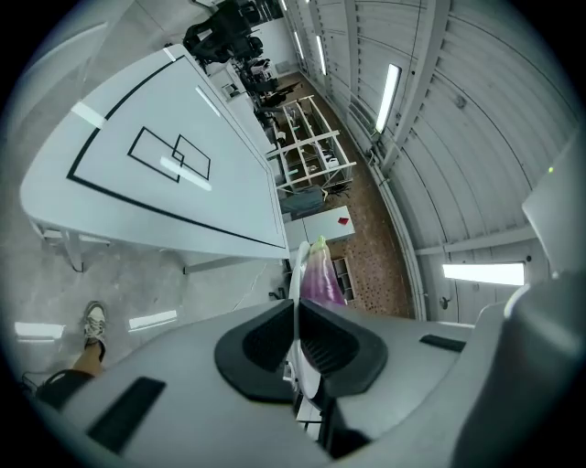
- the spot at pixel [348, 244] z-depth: 2.84 meters
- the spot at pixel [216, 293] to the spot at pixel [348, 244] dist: 2.58 meters
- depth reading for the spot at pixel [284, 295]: 2.27 meters
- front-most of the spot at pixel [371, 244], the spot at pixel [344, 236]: the spot at pixel [344, 236]
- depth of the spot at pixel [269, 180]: 0.76 meters
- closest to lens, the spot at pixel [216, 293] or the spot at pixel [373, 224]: the spot at pixel [216, 293]
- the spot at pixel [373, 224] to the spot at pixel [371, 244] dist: 0.45 meters
